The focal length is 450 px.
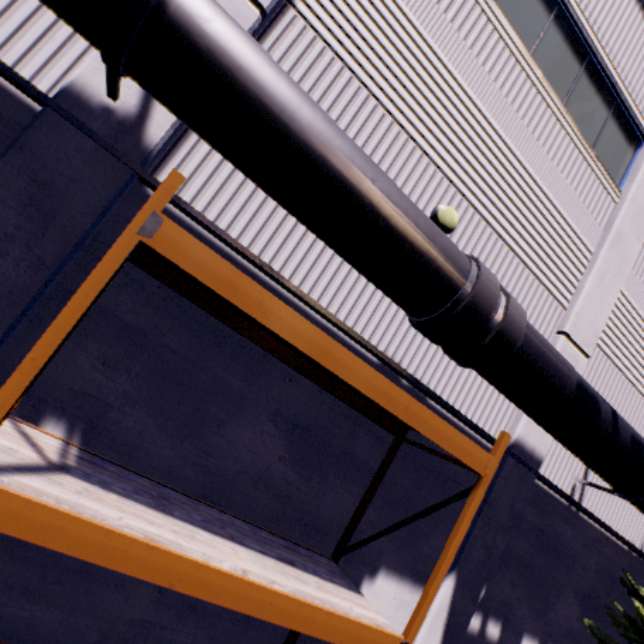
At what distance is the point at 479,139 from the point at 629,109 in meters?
4.38

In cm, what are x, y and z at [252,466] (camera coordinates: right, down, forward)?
(-90, 191, 595)

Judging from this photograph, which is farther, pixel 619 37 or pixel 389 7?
pixel 619 37

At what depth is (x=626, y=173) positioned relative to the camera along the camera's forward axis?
30.6 feet

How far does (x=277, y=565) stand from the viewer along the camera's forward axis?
4.83 meters

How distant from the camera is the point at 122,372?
529cm

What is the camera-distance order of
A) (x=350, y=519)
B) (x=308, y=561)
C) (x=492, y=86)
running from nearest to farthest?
(x=308, y=561) → (x=350, y=519) → (x=492, y=86)

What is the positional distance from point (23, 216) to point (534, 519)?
926 centimetres

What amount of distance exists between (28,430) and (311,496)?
3.48m

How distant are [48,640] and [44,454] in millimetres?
2405

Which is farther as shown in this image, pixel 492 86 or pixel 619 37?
pixel 619 37

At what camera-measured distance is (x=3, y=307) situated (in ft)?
15.3

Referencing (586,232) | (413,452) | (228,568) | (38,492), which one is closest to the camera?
(38,492)

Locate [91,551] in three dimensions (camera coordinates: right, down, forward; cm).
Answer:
(-171, 172, 345)

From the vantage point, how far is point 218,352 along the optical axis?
5732 millimetres

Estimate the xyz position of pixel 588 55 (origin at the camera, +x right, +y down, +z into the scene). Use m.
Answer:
(5.23, -5.20, 8.67)

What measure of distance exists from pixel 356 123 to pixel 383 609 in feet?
24.1

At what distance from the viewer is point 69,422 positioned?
5091 millimetres

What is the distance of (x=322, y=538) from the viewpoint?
641 centimetres

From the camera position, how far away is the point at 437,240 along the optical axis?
5167 millimetres

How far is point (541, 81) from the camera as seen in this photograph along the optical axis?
8.00 metres

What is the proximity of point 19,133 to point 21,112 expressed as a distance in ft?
0.71
